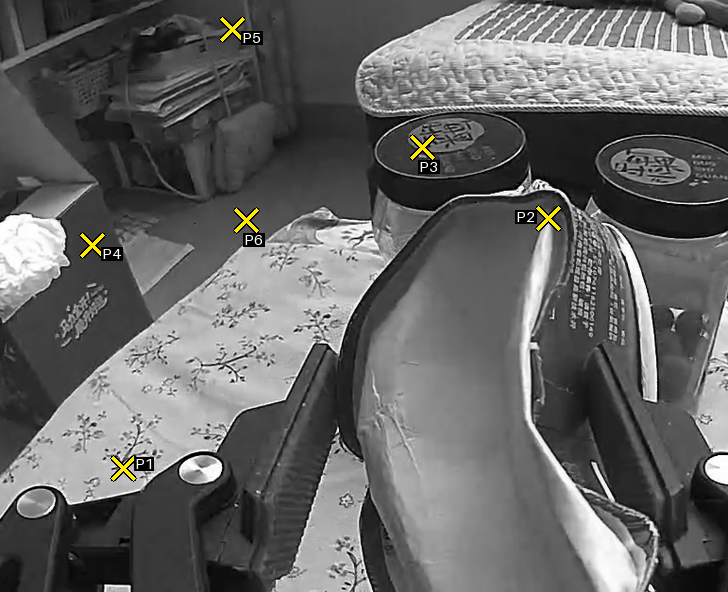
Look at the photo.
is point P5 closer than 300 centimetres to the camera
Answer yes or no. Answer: yes
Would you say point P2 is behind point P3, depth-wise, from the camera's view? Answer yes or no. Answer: no
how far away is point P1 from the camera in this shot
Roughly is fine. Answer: Point P1 is at a depth of 39 centimetres.
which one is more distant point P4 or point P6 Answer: Of point P4 and point P6, the one sitting further away is point P6.
